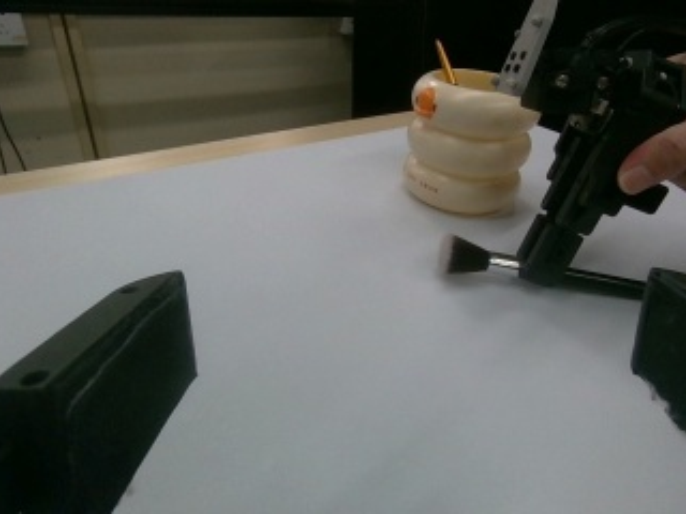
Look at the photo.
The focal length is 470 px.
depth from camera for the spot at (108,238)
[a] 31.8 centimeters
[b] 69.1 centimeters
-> [a] 31.8 centimeters
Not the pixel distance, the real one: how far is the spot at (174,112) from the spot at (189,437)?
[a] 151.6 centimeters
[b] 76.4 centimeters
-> [a] 151.6 centimeters
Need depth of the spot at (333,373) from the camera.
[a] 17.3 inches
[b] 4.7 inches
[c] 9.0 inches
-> [c] 9.0 inches
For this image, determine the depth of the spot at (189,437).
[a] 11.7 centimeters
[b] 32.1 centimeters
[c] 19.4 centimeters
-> [c] 19.4 centimeters
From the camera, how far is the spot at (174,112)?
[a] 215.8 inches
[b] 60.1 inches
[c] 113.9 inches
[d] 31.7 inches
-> [b] 60.1 inches
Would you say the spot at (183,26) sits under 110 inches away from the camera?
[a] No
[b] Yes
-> [b] Yes
